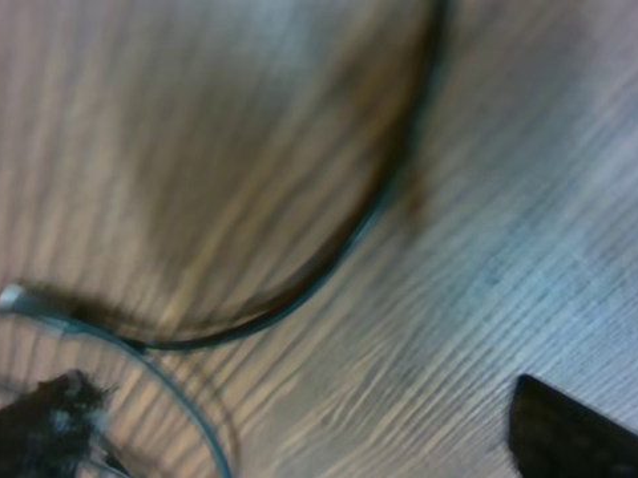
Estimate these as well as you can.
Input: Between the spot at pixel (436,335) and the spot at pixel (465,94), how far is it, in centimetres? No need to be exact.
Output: 8 cm
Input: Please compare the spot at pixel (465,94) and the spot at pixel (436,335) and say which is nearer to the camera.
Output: the spot at pixel (465,94)
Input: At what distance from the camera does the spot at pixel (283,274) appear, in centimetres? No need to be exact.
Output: 14 cm
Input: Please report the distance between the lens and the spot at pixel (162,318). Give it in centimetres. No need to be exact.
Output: 15 cm
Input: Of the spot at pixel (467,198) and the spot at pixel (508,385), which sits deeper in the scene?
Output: the spot at pixel (508,385)
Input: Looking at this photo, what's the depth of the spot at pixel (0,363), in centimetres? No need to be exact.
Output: 17 cm
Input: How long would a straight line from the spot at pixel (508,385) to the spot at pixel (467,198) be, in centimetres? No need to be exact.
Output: 7 cm
